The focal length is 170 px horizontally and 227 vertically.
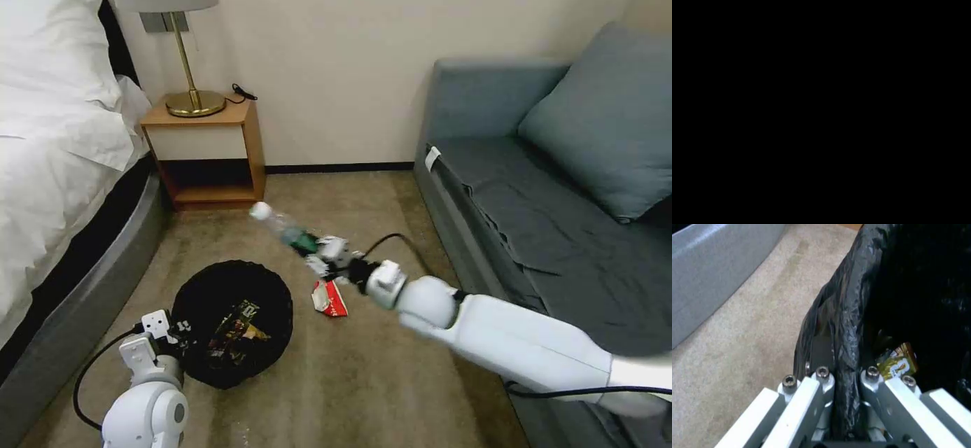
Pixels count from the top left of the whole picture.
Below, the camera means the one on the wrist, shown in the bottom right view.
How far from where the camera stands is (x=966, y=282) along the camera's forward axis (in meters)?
0.183

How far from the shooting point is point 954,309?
201 millimetres

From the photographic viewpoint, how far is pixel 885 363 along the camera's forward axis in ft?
0.883

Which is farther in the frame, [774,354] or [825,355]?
[774,354]

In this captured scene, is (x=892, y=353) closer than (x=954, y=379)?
No

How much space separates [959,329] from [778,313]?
18.10 inches

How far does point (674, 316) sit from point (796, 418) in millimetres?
488

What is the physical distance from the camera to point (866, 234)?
11.6 cm

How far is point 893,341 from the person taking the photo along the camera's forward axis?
28.4 cm

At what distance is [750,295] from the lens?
0.558 m

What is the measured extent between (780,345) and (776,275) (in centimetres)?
24.0

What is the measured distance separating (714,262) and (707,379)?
23.3 centimetres

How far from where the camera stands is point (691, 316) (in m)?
0.439

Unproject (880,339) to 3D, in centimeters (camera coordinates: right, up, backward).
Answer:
(10.2, -0.4, -28.4)

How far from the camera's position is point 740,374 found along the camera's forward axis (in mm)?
429

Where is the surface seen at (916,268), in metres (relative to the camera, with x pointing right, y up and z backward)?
(0.115, 0.061, -0.197)

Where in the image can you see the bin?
[850,330]

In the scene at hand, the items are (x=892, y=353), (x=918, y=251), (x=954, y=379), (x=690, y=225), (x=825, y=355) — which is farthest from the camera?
(x=690, y=225)
